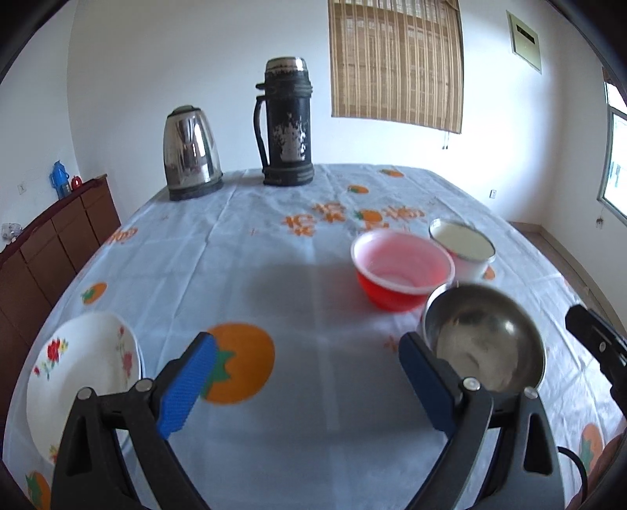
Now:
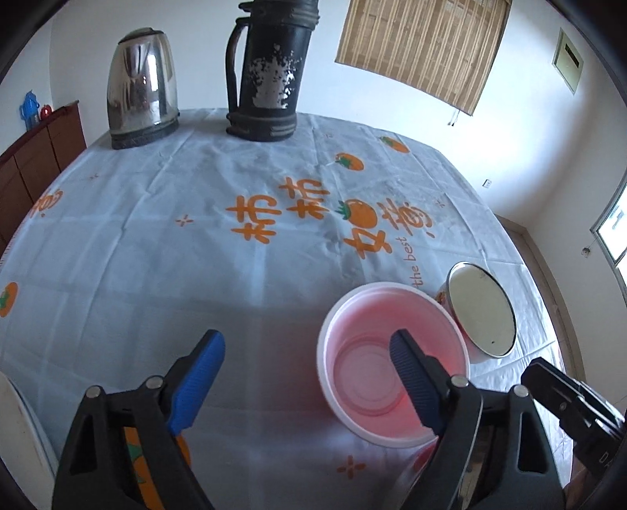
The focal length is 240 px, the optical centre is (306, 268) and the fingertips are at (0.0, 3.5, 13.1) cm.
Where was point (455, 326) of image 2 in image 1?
[441, 249]
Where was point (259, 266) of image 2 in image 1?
[309, 246]
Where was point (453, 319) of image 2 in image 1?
[439, 245]
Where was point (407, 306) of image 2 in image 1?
[405, 242]
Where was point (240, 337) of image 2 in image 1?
[304, 277]
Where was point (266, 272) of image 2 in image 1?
[314, 248]
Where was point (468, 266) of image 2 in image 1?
[448, 222]
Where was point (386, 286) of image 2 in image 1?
[387, 231]
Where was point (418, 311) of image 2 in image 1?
[414, 244]
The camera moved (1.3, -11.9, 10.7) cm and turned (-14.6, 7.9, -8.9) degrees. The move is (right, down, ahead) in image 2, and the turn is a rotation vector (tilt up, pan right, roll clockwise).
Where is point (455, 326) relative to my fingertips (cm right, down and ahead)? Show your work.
In image 1: (441, 249)
Lens distortion: too large to triangulate
Depth by eye: about 15.6 cm
Right of the camera: about 11.5 cm
Down from the camera: about 4.5 cm
From the fingertips = (right, down, depth) - fingertips = (11.5, 4.5, 15.6) - (0.0, 3.5, 13.1) = (11.5, 1.0, 2.5) cm
If I closed now, would that point be between the fingertips? no
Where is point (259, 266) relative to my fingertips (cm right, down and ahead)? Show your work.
In image 1: (309, 246)
Lens distortion: small
With the camera's turn undone = (309, 246) rotated by (14.6, -7.9, 8.9) degrees = (283, 179)
Parallax in y = 179 - 266 = -87 px
Pixels from centre = 179 - 268 = -89 px
Depth = (focal length * move down - pixels from centre * move ahead) / parallax = (240 * (-11.9) - (-89) * 10.7) / (-87) = (-2856 - (-952.3)) / (-87) = -1903.7 / (-87) = 21.9 cm
Right of the camera = (x - centre x) * depth / focal length = (259 - 306) * 21.9 / 240 = -4.3 cm
Down from the camera = (y - centre y) * depth / focal length = (266 - 268) * 21.9 / 240 = -0.2 cm
From the fingertips = (right, down, depth) - fingertips = (-4.3, -0.2, 21.9) - (0.0, 3.5, 13.1) = (-4.3, -3.7, 8.8) cm
If I closed now, would that point be between the fingertips? no
